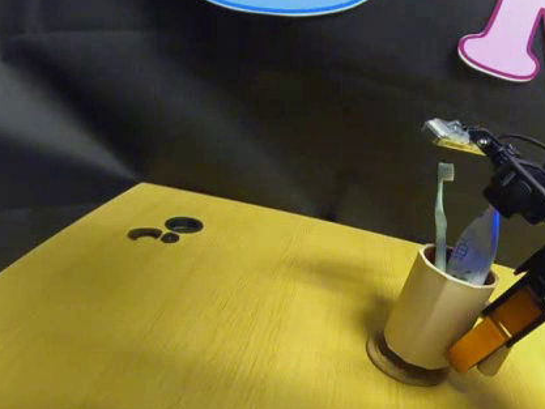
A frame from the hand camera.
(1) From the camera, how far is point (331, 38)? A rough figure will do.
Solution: 52 cm
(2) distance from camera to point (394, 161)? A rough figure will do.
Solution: 61 cm
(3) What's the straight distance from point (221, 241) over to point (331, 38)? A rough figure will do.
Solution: 35 cm
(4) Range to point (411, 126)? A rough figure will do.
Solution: 57 cm
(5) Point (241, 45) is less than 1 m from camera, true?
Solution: yes
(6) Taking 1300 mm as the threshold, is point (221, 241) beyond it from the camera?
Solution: no
